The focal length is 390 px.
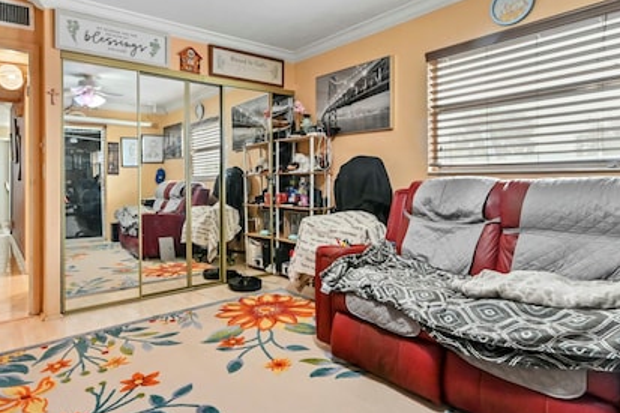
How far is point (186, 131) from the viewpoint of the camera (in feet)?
12.3

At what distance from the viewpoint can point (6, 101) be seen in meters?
4.90

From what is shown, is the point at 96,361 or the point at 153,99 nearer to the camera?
the point at 96,361

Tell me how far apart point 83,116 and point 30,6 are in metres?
0.91

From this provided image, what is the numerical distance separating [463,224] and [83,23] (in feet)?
10.6

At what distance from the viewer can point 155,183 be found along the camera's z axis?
3.60m

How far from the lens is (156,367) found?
7.25ft

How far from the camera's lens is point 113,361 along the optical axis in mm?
2259

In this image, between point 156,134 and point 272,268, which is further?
point 272,268

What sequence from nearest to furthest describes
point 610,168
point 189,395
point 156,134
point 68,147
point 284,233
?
point 189,395 → point 610,168 → point 68,147 → point 156,134 → point 284,233

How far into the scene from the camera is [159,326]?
2820mm

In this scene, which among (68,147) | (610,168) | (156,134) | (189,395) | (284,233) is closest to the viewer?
(189,395)

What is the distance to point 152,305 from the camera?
10.9 ft

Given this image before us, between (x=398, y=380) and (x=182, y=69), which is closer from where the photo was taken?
(x=398, y=380)

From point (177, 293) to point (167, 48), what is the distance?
233 centimetres

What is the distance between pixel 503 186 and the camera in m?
2.60

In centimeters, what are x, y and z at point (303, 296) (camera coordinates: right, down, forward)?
(-8, 83, 365)

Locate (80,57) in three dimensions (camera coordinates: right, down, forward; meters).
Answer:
(-1.88, -1.22, 2.95)

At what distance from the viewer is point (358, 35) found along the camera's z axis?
12.5ft

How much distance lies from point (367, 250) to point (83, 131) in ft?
8.28

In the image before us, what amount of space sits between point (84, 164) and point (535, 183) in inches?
131

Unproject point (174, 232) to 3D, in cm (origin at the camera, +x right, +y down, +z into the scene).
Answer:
(-139, 26, 384)

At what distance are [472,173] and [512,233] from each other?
0.77m
